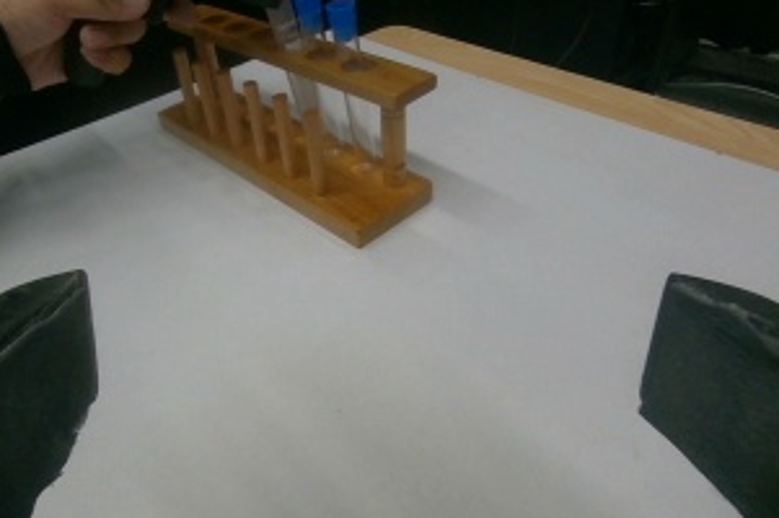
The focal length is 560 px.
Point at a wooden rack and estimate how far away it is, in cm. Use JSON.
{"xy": [353, 192], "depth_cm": 35.6}
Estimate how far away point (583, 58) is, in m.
1.43
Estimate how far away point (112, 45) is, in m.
0.35
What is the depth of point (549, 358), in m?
0.26
